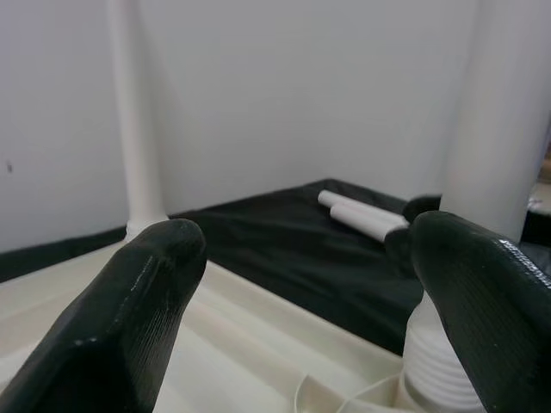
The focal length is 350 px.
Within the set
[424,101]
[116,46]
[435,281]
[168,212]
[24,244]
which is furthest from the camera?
[424,101]

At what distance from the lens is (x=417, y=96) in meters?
0.81

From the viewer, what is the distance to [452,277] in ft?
0.26

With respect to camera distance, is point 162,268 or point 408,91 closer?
point 162,268

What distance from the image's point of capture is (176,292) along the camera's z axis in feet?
0.26

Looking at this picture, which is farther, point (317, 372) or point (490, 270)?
point (317, 372)

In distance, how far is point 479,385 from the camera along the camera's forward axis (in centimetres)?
7.0

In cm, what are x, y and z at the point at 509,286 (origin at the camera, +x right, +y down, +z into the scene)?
(4.1, 1.4, 6.2)

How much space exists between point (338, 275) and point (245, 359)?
6.45 inches

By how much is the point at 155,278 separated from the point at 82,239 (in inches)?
17.25

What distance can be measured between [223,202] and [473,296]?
538 millimetres

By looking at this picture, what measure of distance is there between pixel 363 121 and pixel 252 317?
598 mm

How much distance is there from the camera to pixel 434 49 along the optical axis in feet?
2.51

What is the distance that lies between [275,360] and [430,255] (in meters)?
0.22

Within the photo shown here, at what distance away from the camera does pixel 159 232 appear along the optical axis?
83mm

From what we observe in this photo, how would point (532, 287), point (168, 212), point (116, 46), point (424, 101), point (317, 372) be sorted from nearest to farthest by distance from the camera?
point (532, 287) → point (317, 372) → point (116, 46) → point (168, 212) → point (424, 101)

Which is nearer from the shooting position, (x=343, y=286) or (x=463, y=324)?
(x=463, y=324)

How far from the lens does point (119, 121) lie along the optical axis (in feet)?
1.19

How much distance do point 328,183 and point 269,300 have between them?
489 mm

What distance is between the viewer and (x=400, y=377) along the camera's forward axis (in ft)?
0.73

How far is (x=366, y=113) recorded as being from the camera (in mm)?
787

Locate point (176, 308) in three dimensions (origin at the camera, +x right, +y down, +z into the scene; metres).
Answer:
(-0.024, 0.023, 0.080)

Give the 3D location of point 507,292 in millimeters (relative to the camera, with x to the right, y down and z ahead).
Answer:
(40, 15, 62)
